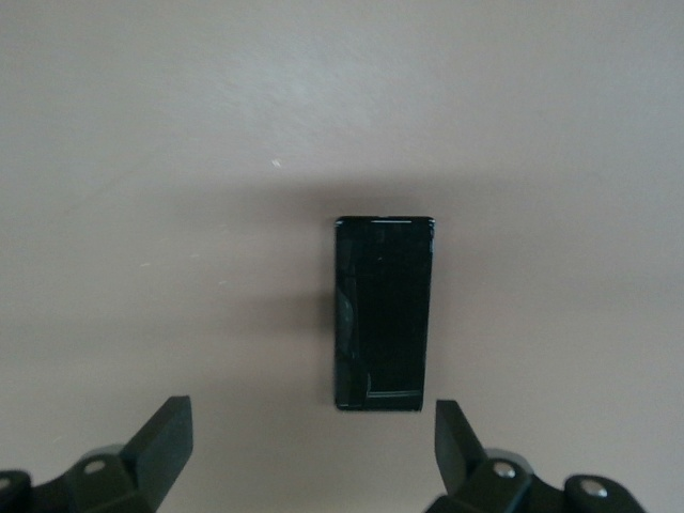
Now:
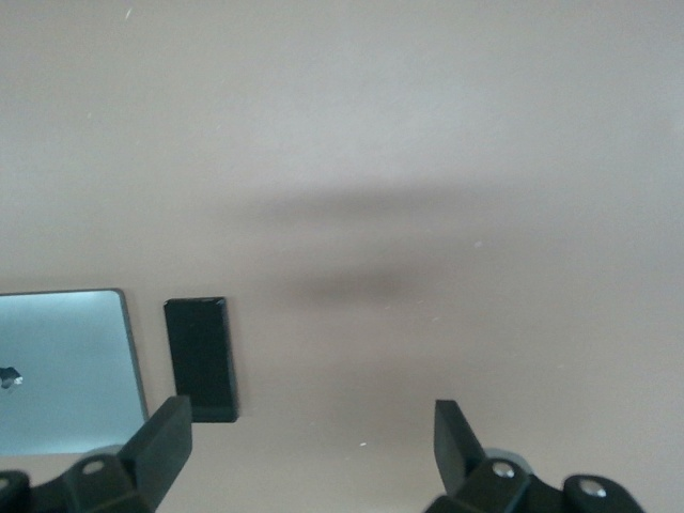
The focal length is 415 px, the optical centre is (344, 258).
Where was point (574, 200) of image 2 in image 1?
[420, 96]
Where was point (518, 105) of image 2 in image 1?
out of view
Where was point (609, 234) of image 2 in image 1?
[477, 154]
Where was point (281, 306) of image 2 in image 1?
out of view
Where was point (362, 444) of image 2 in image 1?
hidden
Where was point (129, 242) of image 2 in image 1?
out of view
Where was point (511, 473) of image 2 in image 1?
on the gripper
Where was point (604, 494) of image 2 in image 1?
on the gripper
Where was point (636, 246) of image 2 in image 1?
[518, 174]
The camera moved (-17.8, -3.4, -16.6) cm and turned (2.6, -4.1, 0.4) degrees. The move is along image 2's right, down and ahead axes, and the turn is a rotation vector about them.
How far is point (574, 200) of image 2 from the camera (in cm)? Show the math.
Match in image 1: (420, 96)
Lens distortion: small
Without the rotation = (420, 96) rotated by (-2.6, 4.1, -0.4) degrees = (449, 114)
Parallax in x = 449 - 574 = -125 px
Pixels from centre = 449 - 344 = 105 px
Depth = (focal length * move right - pixels from centre * move ahead) / parallax = (415 * (-17.8) - 105 * (-16.6)) / (-125) = (-7387 - (-1743)) / (-125) = -5644 / (-125) = 45.2 cm
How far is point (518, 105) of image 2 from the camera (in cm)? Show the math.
Match in image 1: out of view, so can't triangulate
Estimated depth: about 42.5 cm
